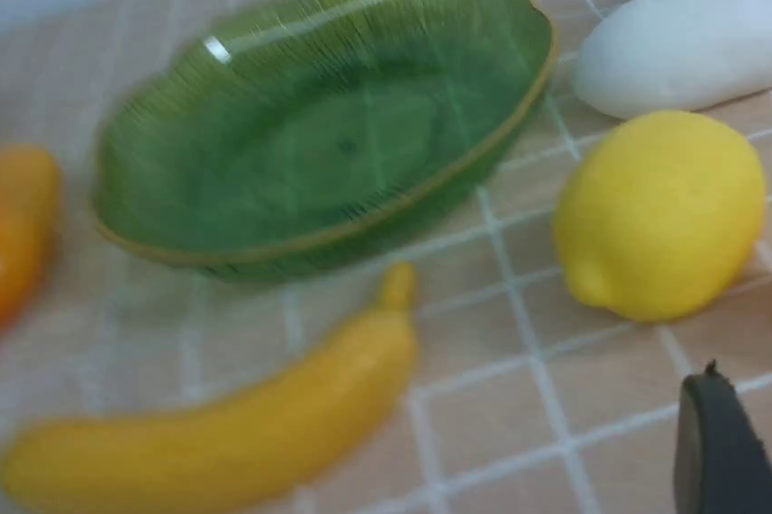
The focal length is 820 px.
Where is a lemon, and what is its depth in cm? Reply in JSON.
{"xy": [662, 214], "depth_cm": 25.8}
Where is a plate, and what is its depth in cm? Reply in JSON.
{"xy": [318, 123], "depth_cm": 47.0}
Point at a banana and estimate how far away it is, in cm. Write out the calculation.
Pixel: (219, 430)
Edge pixels: (41, 512), (417, 345)
Apparent size = √((417 - 41)² + (512 - 345)²) = 411 px
True size ≈ 15.3 cm
Distance = focal length · true size / apparent size = 820 · 15.3 / 411 = 30.5 cm
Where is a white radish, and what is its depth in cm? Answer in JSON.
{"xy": [712, 34], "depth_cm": 35.3}
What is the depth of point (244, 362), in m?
0.346
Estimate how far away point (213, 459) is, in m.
0.279
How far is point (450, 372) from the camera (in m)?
0.308
